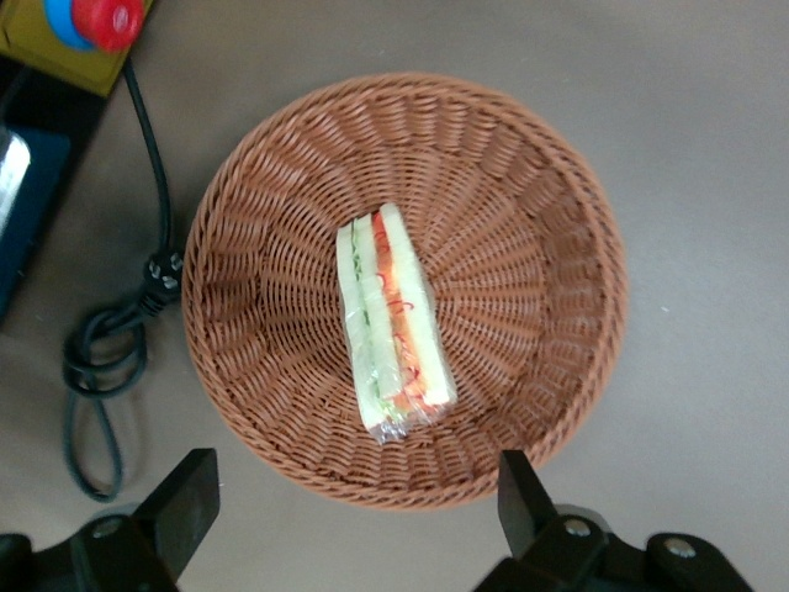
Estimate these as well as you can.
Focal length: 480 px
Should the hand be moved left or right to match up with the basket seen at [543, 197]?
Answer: Right
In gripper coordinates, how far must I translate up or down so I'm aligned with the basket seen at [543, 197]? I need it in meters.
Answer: Up by 0.095 m
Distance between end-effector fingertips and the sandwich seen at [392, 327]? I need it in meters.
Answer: Roughly 0.116 m
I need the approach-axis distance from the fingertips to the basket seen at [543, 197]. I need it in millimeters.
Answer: Roughly 179 mm
